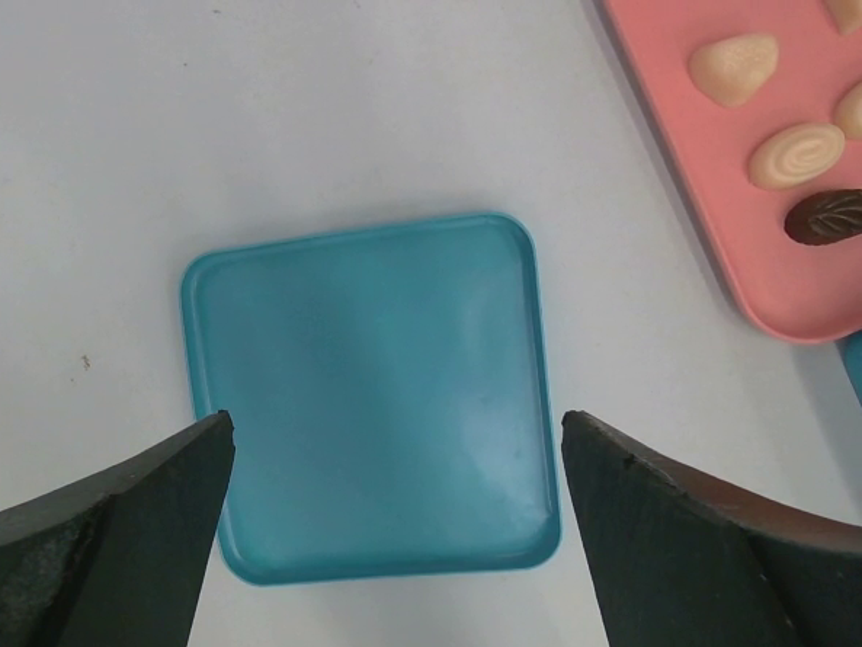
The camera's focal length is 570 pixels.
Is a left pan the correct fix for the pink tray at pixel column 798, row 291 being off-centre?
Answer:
no
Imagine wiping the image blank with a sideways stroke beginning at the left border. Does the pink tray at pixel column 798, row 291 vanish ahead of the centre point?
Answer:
no
